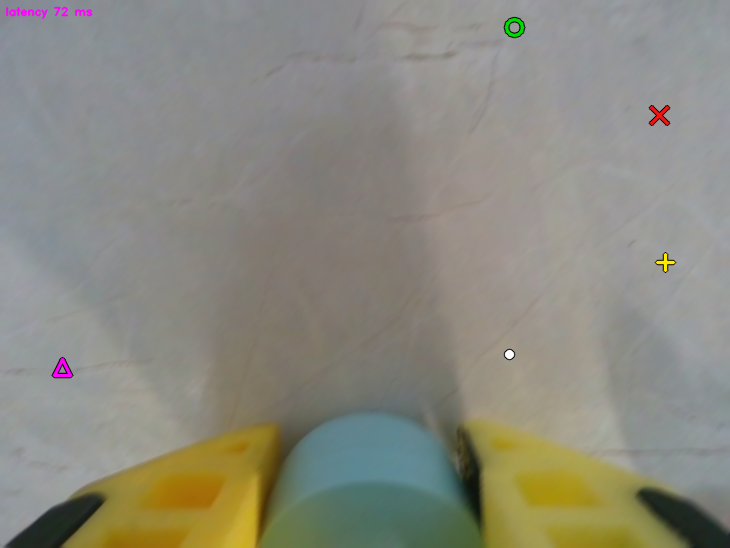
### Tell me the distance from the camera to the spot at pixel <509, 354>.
about 9 cm

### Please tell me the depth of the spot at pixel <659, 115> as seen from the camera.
about 8 cm

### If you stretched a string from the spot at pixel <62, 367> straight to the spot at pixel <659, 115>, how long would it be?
about 12 cm

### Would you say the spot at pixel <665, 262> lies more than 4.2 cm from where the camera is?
yes

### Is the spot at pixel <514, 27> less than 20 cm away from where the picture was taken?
yes

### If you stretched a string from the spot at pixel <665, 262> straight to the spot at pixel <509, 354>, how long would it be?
about 3 cm

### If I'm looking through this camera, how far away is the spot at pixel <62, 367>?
about 9 cm

